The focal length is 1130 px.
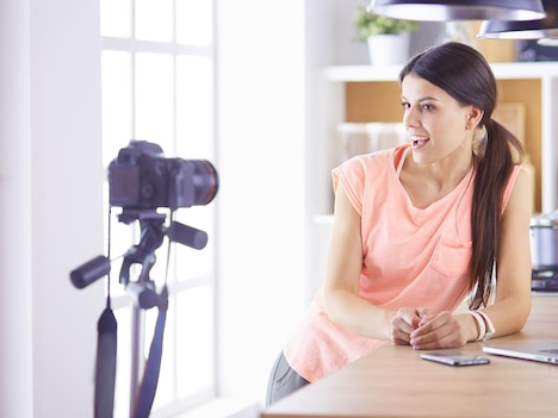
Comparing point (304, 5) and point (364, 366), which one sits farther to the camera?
point (304, 5)

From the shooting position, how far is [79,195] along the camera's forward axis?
3.01 metres

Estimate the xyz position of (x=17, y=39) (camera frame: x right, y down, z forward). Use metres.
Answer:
(-0.65, -0.42, 2.81)

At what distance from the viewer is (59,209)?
9.59 ft

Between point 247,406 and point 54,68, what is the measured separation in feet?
5.71

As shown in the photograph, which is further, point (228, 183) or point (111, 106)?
point (228, 183)

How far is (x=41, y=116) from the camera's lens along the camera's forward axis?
9.32ft

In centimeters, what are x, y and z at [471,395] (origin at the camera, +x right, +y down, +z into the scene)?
(30, 29, 174)

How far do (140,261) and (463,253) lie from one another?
97 centimetres

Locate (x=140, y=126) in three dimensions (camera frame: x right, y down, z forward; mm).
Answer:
(-452, -268, 3683)

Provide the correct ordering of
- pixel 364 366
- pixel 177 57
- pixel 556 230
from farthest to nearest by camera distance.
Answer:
pixel 177 57 > pixel 556 230 > pixel 364 366

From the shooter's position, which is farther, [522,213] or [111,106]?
[111,106]

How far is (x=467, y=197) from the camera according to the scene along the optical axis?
2565mm

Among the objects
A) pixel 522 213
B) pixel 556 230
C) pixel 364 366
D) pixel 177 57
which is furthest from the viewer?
pixel 177 57

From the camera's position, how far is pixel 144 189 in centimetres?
177

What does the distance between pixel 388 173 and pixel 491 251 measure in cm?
31

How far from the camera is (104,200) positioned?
10.9 feet

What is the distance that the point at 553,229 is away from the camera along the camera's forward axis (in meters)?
3.16

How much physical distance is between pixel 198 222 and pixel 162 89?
0.56 m

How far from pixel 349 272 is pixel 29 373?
0.90 m

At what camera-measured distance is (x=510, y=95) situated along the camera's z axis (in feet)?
14.5

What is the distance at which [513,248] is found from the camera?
98.5 inches

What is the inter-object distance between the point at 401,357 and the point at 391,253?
524mm
